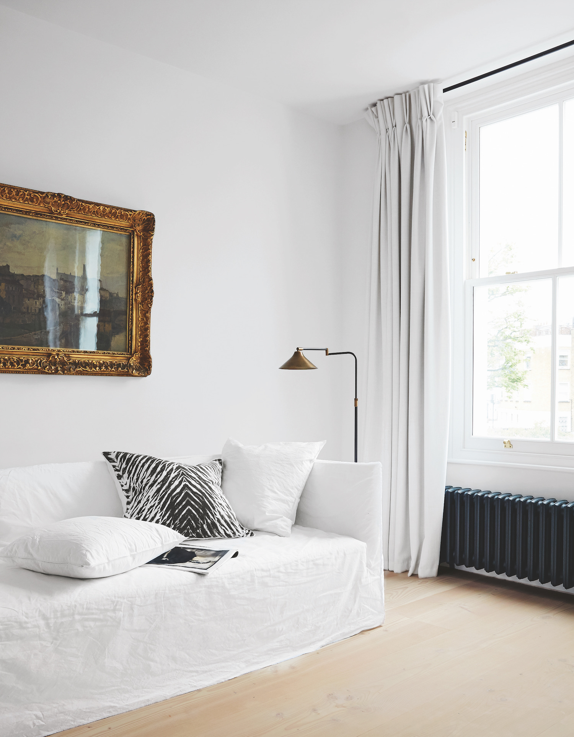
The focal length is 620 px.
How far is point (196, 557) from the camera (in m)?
2.232
